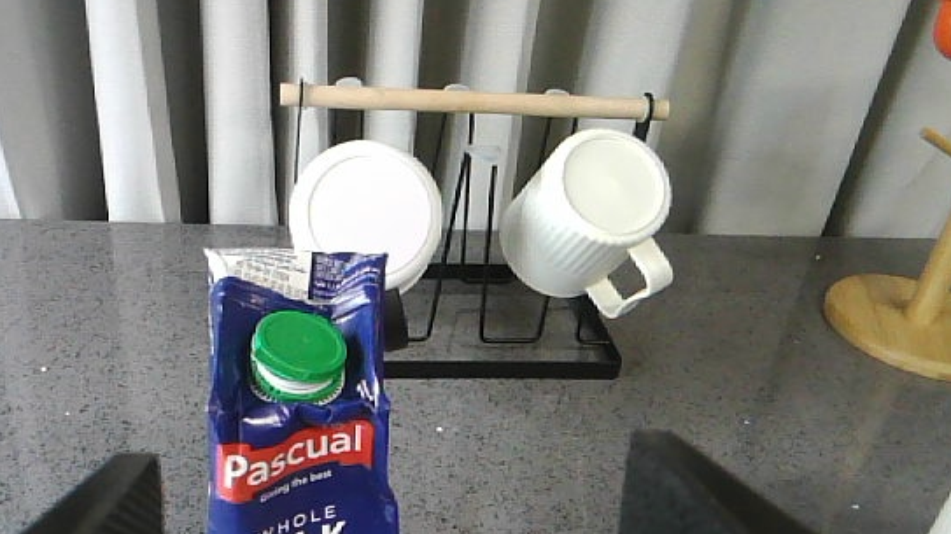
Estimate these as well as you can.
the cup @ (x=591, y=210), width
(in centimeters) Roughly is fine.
roughly 10 cm
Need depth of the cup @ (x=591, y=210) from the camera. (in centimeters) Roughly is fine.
roughly 49 cm
